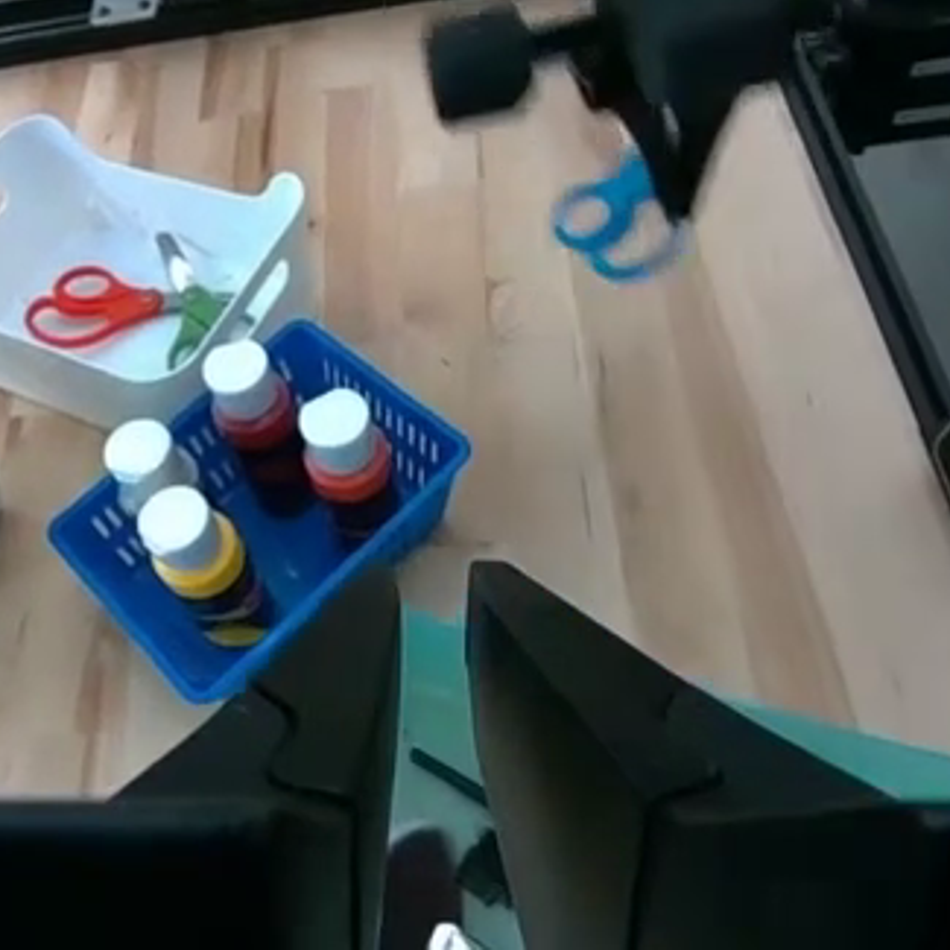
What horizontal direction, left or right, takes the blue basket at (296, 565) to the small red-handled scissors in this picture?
left

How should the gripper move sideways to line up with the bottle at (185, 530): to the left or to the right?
left

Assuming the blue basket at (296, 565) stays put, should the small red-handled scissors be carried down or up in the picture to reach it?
down

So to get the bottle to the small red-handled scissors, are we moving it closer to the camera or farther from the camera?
farther

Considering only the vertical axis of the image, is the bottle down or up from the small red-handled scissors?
down

